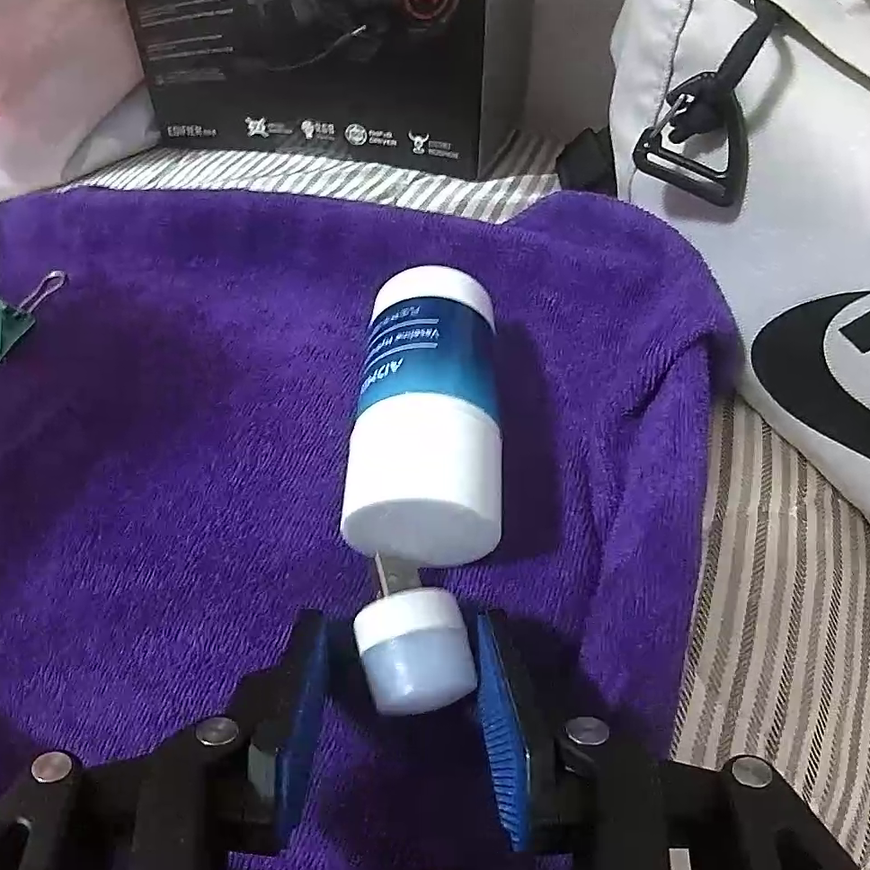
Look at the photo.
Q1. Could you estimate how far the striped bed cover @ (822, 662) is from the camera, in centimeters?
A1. 12.1 cm

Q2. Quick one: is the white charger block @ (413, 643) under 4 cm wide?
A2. yes

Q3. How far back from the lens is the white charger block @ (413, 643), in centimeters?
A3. 10.7 cm

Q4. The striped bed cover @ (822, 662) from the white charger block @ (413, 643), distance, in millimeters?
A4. 122 mm

